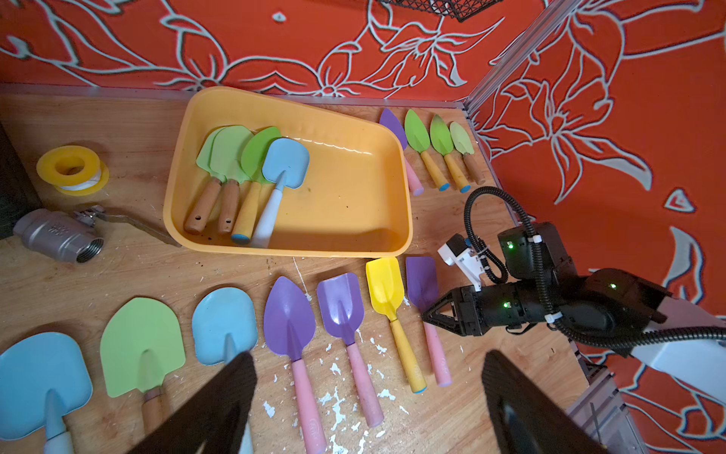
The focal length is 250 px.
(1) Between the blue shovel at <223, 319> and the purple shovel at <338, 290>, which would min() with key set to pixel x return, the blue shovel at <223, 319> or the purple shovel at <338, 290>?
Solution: the blue shovel
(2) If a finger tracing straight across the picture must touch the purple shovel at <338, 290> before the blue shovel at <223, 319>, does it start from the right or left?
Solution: right
